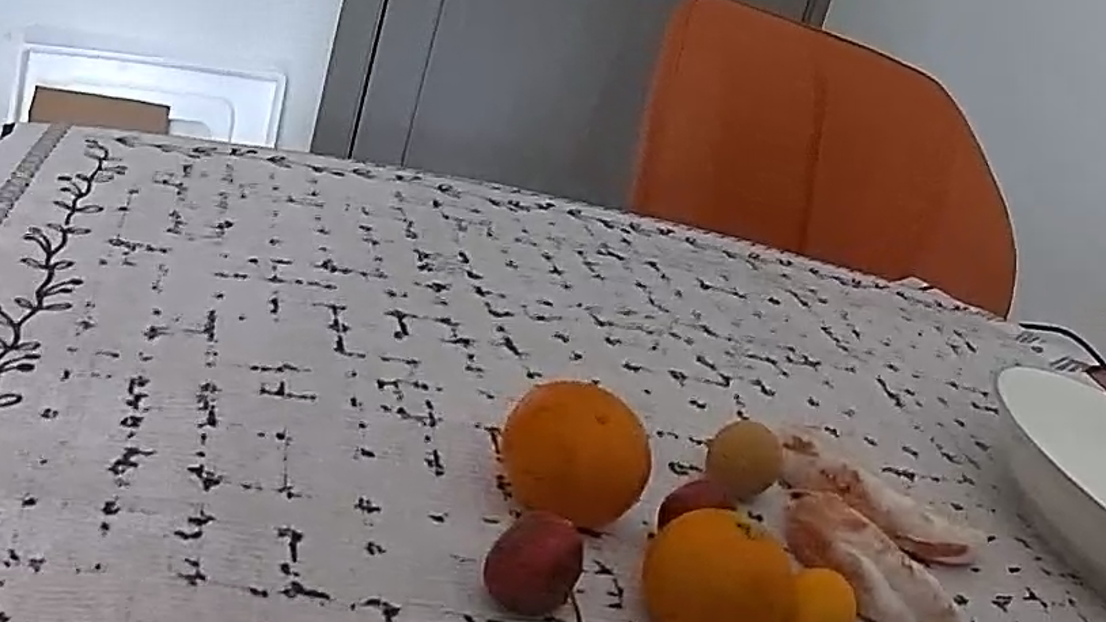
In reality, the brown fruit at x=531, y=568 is 2 centimeters wide.
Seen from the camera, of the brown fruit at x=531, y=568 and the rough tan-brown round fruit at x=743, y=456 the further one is the rough tan-brown round fruit.
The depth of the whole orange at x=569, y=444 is 27 centimeters.
